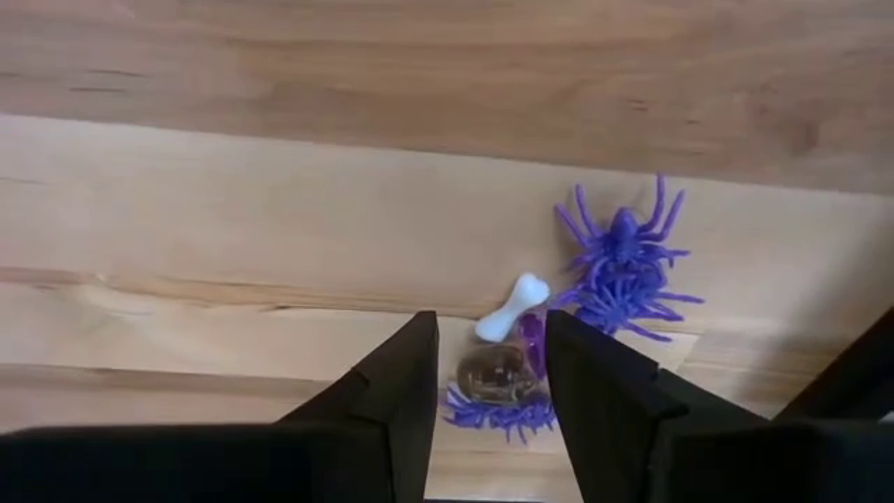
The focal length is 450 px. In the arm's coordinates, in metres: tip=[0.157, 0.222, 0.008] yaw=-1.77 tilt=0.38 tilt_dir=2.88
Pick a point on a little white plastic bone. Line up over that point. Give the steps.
Little white plastic bone: pixel (513, 308)
Spot straight below the gripper: (496, 280)
Offset right in the picture ~ 0.005 m
Offset up in the picture ~ -0.009 m
Picture right, in the arm's axes = (cos(yaw), sin(yaw)) = (cos(-1.77), sin(-1.77)) = (-0.198, -0.980)
Picture up, in the arm's axes = (-sin(yaw), cos(yaw)) = (0.980, -0.198)
Move = offset right * picture right + offset up * picture up = 0.005 * (-0.198, -0.980) + (-0.009) * (0.980, -0.198) = (-0.010, -0.003) m
New position = tip + move = (0.157, 0.222) + (-0.010, -0.003) = (0.147, 0.219) m
Length of the move = sqrt((-0.010)**2 + (-0.003)**2) = 0.010 m
Lined up before the move (within 0.02 m)? 0.010 < 0.02, so yes
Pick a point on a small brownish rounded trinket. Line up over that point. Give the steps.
Small brownish rounded trinket: pixel (492, 373)
Spot straight below the gripper: (496, 280)
Offset right in the picture ~ 0.001 m
Offset up in the picture ~ -0.040 m
Picture right, in the arm's axes = (cos(yaw), sin(yaw)) = (cos(-1.77), sin(-1.77)) = (-0.198, -0.980)
Picture up, in the arm's axes = (-sin(yaw), cos(yaw)) = (0.980, -0.198)
Move = offset right * picture right + offset up * picture up = 0.001 * (-0.198, -0.980) + (-0.040) * (0.980, -0.198) = (-0.039, 0.007) m
New position = tip + move = (0.157, 0.222) + (-0.039, 0.007) = (0.118, 0.229) m
Length of the move = sqrt((-0.039)**2 + 0.007**2) = 0.040 m
Lined up before the move (within 0.02 m)? 0.040 >= 0.02, so no
